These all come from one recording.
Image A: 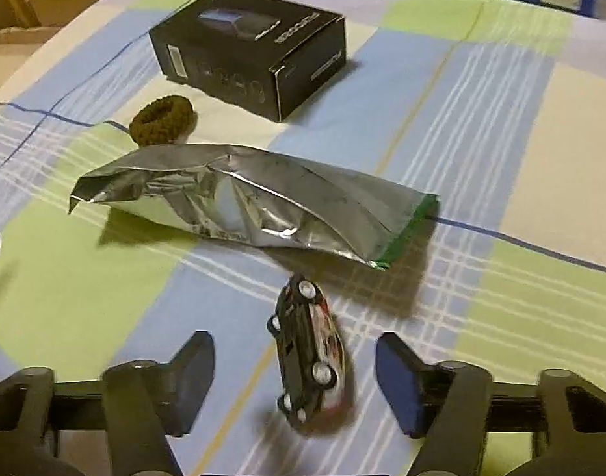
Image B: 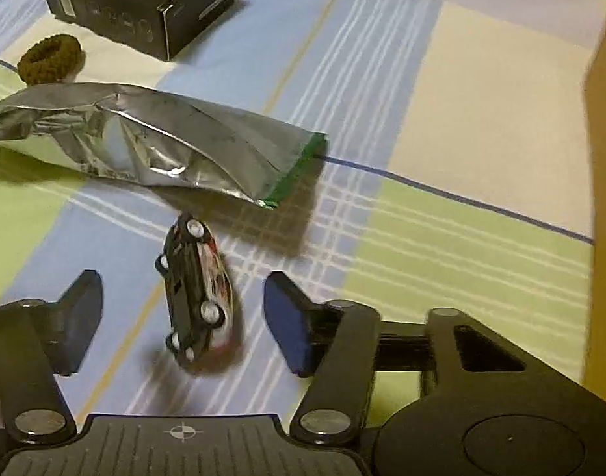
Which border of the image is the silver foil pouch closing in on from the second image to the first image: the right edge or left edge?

Right edge.

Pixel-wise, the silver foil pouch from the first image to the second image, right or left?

Left.

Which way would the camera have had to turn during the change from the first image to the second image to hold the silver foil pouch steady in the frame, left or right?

Left.

